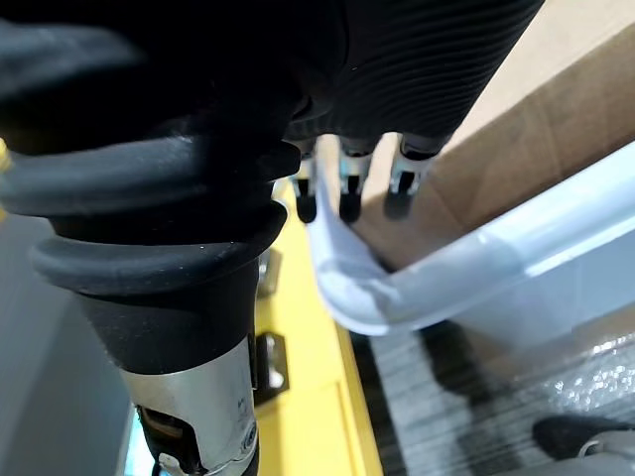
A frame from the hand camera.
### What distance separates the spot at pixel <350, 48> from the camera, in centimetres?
approximately 5.8 centimetres

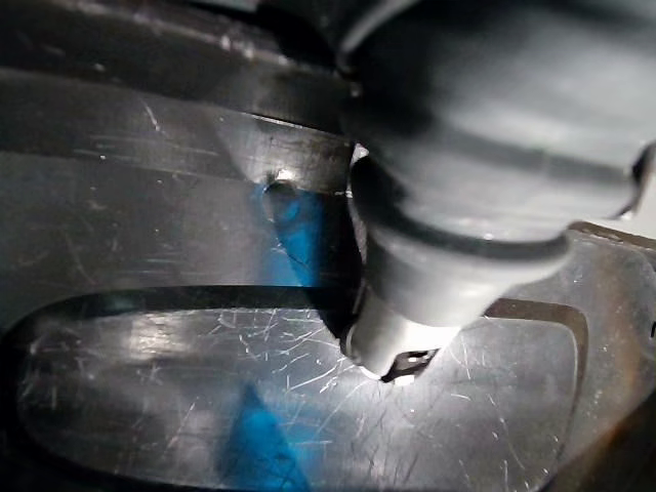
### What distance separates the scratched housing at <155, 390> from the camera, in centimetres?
approximately 9.7 centimetres

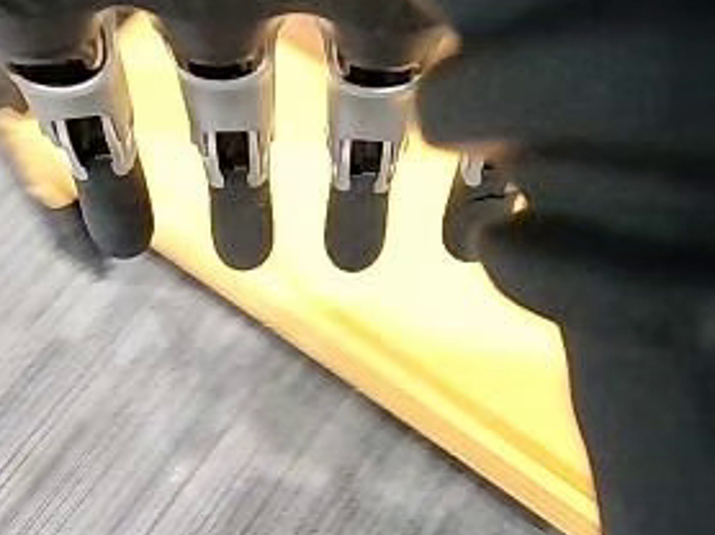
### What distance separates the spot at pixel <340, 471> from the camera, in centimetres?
approximately 59.4 centimetres

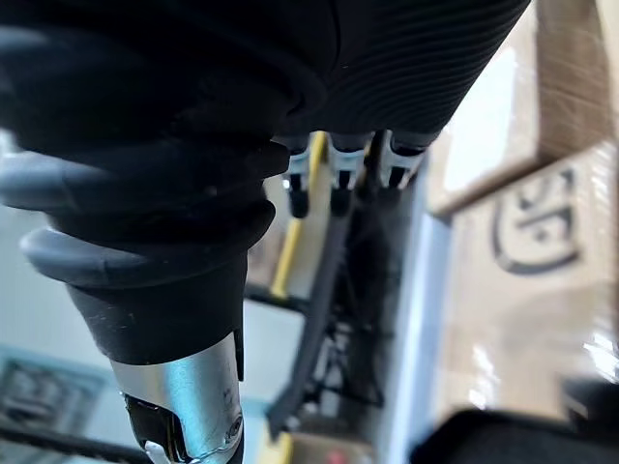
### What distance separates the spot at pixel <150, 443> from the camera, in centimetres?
approximately 7.1 centimetres

